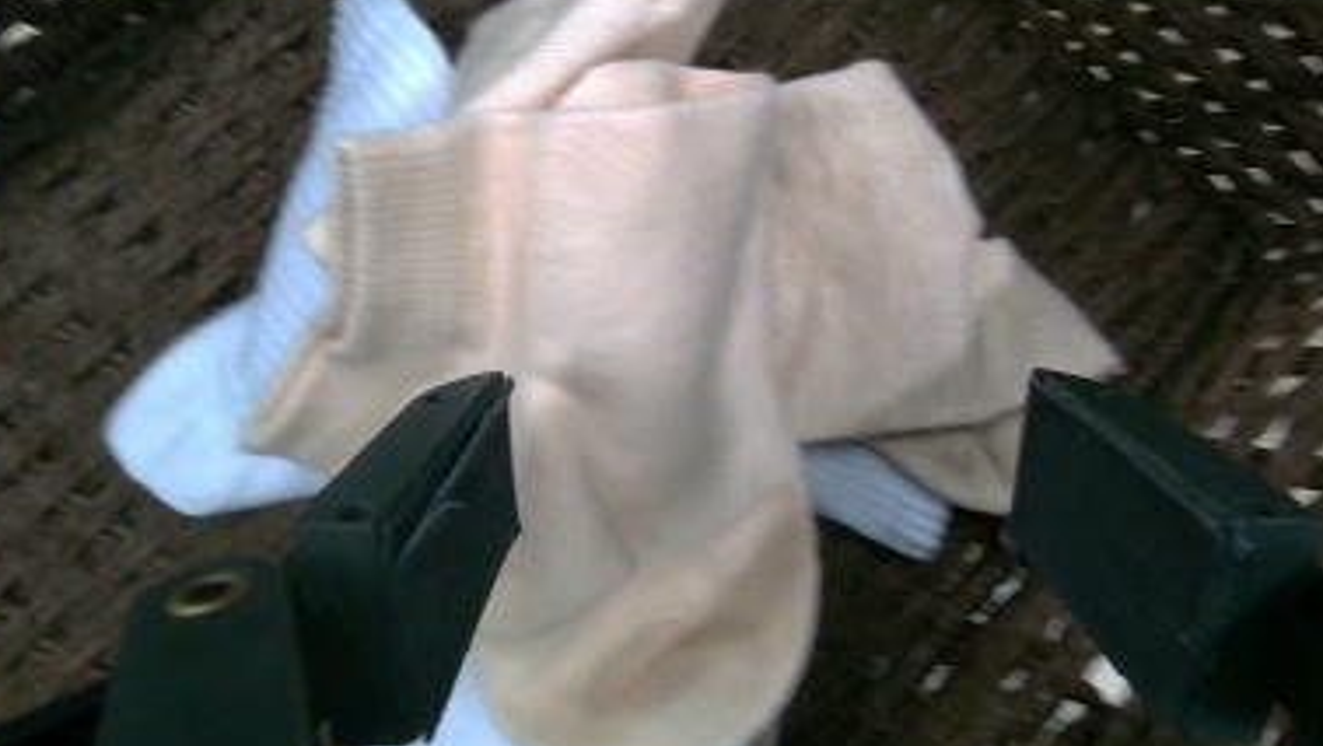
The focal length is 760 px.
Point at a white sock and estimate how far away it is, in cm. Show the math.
Location: (869, 499)
Edges: (856, 531), (887, 465)
Size in pixels = sqrt((887 - 856)^2 + (531 - 465)^2) = 73 px
Actual size ≈ 1.8 cm
Depth = focal length * actual size / size in pixels = 760 * 1.8 / 73 = 18.7 cm
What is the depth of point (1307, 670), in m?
0.063
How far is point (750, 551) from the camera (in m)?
0.163
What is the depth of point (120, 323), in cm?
17.0
